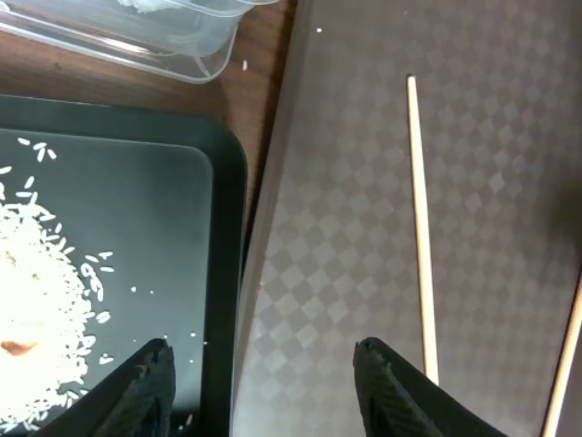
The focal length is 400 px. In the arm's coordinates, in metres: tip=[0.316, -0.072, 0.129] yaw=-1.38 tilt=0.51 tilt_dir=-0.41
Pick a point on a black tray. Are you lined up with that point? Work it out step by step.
Black tray: pixel (141, 186)
Going straight down, the gripper lands at: (187, 269)
Offset right in the picture: about -0.025 m
Offset up in the picture: about 0.047 m
Picture right, in the arm's axes = (cos(yaw), sin(yaw)) = (cos(-1.38), sin(-1.38)) = (0.190, -0.982)
Picture up, in the arm's axes = (-sin(yaw), cos(yaw)) = (0.982, 0.190)
Move = offset right * picture right + offset up * picture up = -0.025 * (0.190, -0.982) + 0.047 * (0.982, 0.190) = (0.041, 0.033) m
Goal = tip + move = (0.316, -0.072) + (0.041, 0.033) = (0.357, -0.039) m
Distance to move = sqrt(0.041^2 + 0.033^2) = 0.053 m
Lined up (within 0.02 m)? 0.053 >= 0.02, so no
